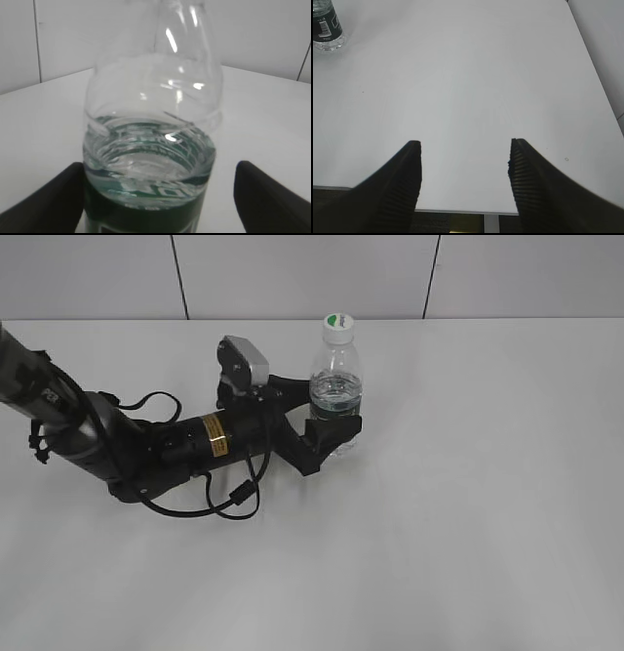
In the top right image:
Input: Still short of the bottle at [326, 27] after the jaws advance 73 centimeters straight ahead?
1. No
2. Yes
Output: 1. No
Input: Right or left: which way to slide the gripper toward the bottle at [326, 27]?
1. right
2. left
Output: 2. left
